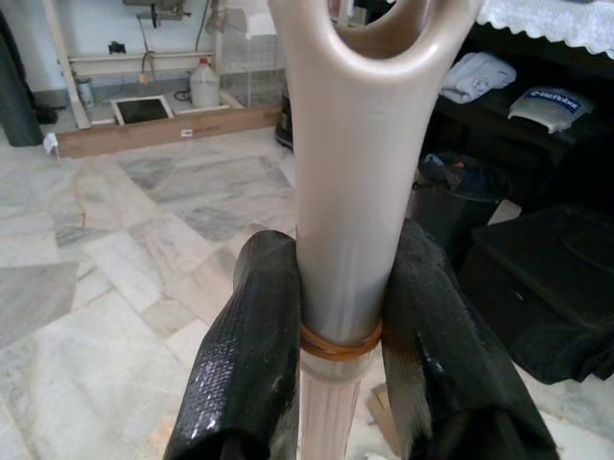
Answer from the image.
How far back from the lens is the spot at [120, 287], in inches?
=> ~42.2 inches
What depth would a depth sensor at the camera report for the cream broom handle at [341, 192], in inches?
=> ~2.6 inches
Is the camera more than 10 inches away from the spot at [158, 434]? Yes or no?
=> yes
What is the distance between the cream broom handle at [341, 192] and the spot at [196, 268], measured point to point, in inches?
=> ~45.5 inches
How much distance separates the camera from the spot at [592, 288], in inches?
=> ~35.8 inches
